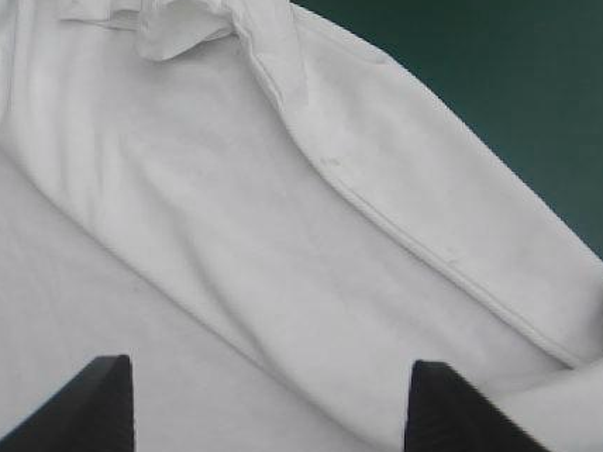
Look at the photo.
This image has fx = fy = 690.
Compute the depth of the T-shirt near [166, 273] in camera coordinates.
34.9cm
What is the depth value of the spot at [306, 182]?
34.8cm
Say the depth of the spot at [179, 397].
33.9cm
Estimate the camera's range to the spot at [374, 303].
32.7cm
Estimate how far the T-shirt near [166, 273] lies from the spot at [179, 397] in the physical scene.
6.1cm
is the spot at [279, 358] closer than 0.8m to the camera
Yes
